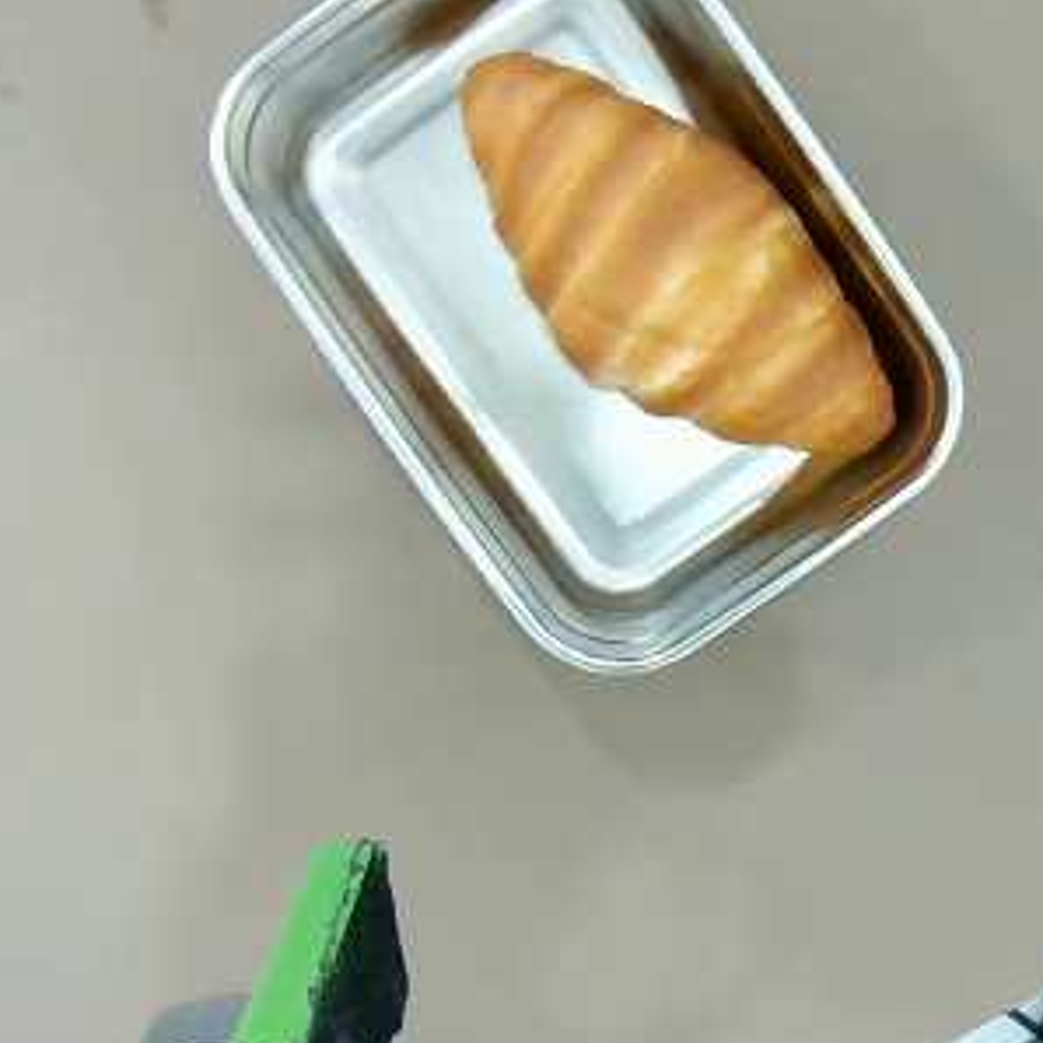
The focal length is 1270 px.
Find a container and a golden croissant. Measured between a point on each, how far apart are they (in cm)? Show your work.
Container: pixel (624, 530), depth ≈ 36.5 cm
Golden croissant: pixel (666, 260), depth ≈ 31.0 cm
Offset in the image plane ≈ 6.9 cm
Depth offset = 36.5 - 31.0 = 5.5 cm
Total distance = √(offset in the image plane² + depth offset²) = √(6.9² + 5.5²) = 8.8 cm
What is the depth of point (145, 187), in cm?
34.4
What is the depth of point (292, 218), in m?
0.337
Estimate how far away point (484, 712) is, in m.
0.371
